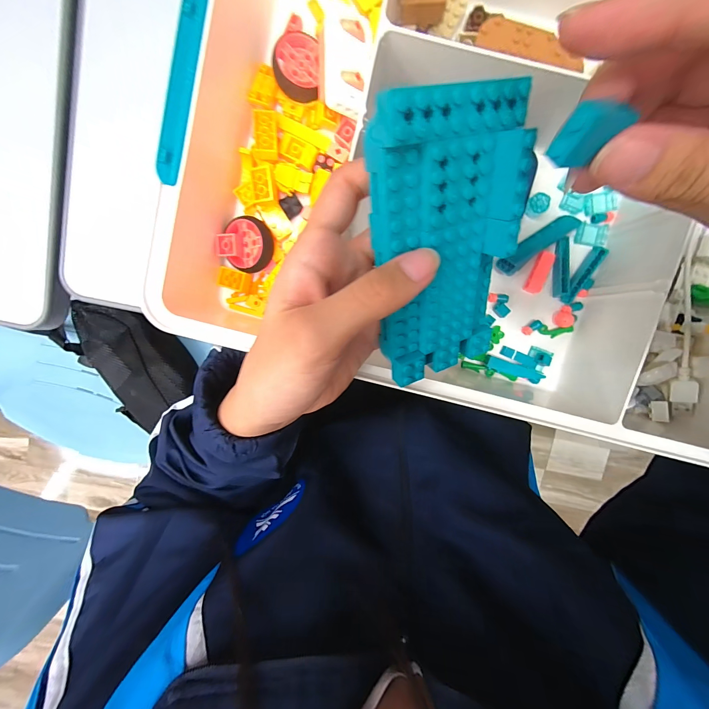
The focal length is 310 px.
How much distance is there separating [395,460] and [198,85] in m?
0.289

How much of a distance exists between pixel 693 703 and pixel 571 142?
0.783ft

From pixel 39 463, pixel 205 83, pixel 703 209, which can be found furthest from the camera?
pixel 39 463

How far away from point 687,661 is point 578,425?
122 mm

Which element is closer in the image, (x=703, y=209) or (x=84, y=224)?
(x=703, y=209)

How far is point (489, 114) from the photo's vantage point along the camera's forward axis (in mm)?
118

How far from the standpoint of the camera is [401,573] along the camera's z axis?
20.3 centimetres

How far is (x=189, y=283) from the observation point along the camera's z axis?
0.698 ft

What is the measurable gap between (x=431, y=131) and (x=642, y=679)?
0.251m

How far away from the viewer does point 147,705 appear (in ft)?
0.503

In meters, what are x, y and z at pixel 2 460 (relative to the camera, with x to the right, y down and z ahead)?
(-1.087, 0.328, 0.956)

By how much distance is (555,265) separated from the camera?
24.9cm

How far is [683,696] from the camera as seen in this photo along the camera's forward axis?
0.138m

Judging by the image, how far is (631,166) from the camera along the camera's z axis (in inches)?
3.88

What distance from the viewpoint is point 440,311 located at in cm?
15.6

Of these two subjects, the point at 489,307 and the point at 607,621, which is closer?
the point at 607,621

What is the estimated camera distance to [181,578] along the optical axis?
217mm

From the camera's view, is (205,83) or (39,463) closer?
(205,83)

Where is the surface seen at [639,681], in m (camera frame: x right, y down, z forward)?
(0.129, 0.148, 0.140)

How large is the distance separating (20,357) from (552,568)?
2.688 feet

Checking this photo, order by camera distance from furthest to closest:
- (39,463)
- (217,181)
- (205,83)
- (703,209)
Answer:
(39,463) → (217,181) → (205,83) → (703,209)

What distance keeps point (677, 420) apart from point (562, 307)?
12.5cm

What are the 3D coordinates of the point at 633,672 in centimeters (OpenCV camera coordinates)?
(12.8, 14.7, 14.3)
